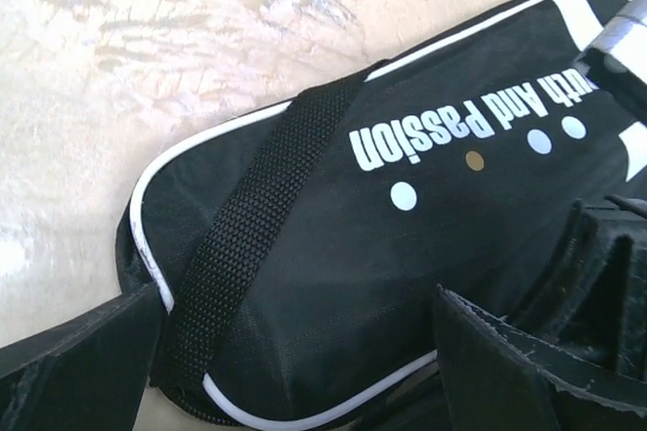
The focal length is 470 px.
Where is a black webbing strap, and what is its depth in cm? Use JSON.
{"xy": [248, 226], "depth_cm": 14.6}
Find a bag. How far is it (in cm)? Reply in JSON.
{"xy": [409, 226], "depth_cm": 16.6}
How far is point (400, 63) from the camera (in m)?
0.195
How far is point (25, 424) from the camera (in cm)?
8.0
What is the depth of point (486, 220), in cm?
17.7
